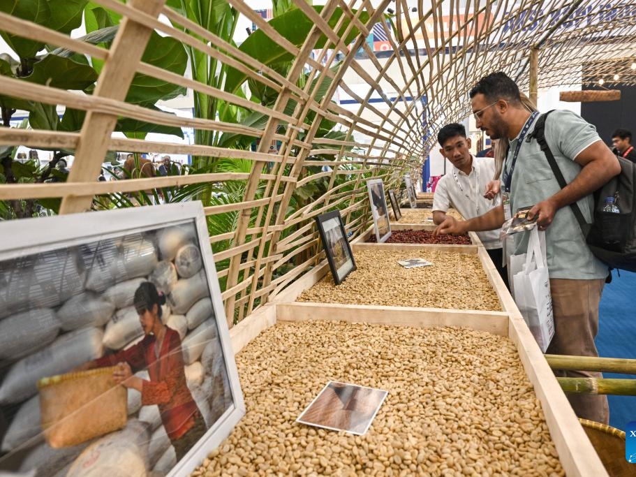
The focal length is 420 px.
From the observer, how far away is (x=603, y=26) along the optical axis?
547cm

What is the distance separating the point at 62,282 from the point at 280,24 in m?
1.18

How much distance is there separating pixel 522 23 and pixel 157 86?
135 inches

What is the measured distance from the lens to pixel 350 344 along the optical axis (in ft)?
4.25

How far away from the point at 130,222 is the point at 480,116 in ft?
5.85

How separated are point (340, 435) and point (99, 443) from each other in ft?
1.54

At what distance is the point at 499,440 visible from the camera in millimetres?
828

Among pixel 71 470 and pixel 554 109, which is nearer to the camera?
pixel 71 470

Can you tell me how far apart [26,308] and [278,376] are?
28.0 inches

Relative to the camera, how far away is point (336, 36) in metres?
1.17

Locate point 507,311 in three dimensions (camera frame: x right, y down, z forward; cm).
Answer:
(65, 25, 142)

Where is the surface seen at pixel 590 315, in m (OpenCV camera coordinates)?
(1.18, 0.33, 1.79)

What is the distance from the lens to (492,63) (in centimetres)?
502

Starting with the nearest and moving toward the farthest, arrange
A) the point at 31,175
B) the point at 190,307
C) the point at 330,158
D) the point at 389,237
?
the point at 190,307 → the point at 31,175 → the point at 330,158 → the point at 389,237

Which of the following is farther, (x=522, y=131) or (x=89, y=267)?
(x=522, y=131)

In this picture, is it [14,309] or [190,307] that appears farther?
[190,307]

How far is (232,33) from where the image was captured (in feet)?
6.05

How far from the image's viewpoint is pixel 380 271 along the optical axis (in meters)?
2.18

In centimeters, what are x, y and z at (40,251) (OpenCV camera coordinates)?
(-33, 2, 51)

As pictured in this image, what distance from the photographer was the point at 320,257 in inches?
85.5

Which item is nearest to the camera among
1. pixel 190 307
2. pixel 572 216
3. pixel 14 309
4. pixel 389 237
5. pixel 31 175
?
pixel 14 309

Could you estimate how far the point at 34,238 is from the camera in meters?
0.50

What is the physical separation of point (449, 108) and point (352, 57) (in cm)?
544
